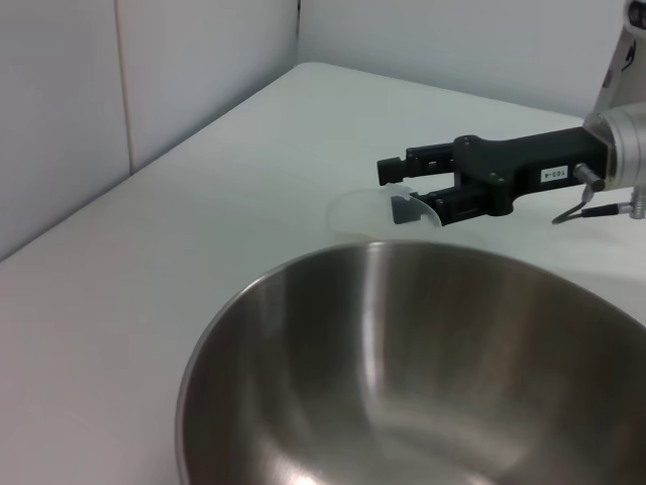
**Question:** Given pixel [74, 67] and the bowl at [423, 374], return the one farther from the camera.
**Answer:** pixel [74, 67]

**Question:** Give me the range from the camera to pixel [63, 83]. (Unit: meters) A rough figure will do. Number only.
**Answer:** 0.43

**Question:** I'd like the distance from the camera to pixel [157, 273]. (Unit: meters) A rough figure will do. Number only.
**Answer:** 0.43

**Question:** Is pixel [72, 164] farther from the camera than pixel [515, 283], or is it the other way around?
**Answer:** pixel [72, 164]

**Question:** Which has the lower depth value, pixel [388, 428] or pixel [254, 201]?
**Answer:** pixel [388, 428]

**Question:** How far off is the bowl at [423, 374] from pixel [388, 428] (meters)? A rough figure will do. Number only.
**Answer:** 0.04

